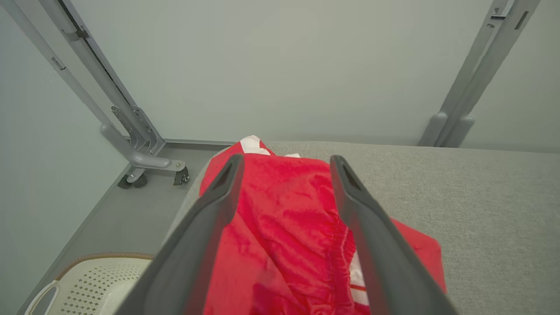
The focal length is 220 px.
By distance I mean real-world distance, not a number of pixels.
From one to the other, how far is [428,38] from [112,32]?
2.614 ft

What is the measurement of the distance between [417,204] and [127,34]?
76.7 centimetres

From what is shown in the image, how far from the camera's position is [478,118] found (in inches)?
21.95

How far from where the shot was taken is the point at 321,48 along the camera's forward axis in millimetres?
510

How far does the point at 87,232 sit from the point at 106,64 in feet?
1.821

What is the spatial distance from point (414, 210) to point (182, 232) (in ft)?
0.945

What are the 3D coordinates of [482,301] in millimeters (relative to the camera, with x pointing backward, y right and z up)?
(-196, 196, -148)

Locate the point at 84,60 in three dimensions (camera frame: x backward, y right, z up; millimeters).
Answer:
(-606, -584, 267)

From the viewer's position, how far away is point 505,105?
20.34 inches

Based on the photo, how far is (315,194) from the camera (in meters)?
0.217

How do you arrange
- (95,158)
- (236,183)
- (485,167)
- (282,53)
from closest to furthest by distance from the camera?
1. (236,183)
2. (485,167)
3. (282,53)
4. (95,158)

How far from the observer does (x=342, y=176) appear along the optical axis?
0.090 meters

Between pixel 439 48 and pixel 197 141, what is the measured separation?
0.809 meters

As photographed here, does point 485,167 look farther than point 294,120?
No

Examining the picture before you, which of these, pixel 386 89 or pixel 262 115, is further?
pixel 262 115

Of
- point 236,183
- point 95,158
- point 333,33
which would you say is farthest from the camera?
point 95,158

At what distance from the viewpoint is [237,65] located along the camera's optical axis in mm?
580

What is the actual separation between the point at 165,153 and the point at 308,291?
875mm

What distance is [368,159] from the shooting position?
341mm

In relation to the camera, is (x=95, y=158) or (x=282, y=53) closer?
(x=282, y=53)

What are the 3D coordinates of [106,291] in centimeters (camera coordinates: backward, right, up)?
(-52.0, -44.7, -36.1)

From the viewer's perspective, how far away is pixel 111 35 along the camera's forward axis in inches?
22.64

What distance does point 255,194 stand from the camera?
229mm
